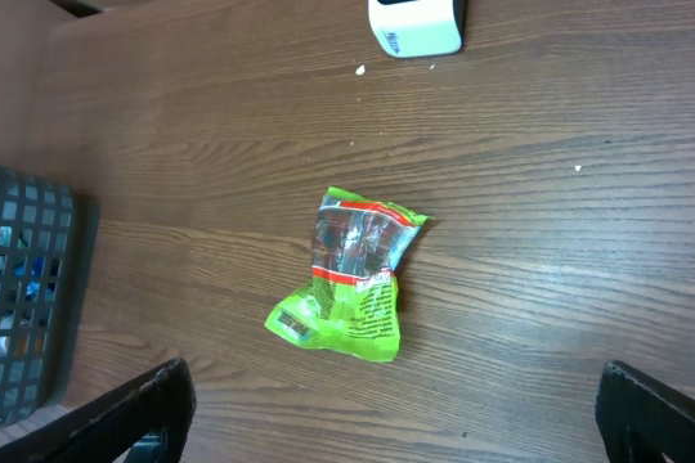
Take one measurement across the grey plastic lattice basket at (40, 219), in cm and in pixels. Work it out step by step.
True span ≈ 33.1 cm
Edges: (41, 179), (41, 405)
Span in the image = 405 − 179 = 226 px
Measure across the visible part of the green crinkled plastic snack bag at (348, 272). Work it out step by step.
True span ≈ 14.9 cm
Edges: (328, 348), (369, 200)
Span in the image = √((369 − 328)² + (348 − 200)²) = 154 px
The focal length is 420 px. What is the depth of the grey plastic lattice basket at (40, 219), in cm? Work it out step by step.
Depth = focal length × true span / span in the image = 420 × 33.1 / 226 = 61.5 cm
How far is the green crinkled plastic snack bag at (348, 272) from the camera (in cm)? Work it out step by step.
Depth = focal length × true span / span in the image = 420 × 14.9 / 154 = 40.6 cm
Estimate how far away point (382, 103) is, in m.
0.471
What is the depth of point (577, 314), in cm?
35.4
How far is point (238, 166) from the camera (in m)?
0.553
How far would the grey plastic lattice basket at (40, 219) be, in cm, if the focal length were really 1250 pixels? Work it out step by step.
Depth = focal length × true span / span in the image = 1250 × 33.1 / 226 = 183.1 cm
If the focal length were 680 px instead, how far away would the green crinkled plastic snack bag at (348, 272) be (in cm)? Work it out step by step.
Depth = focal length × true span / span in the image = 680 × 14.9 / 154 = 65.8 cm
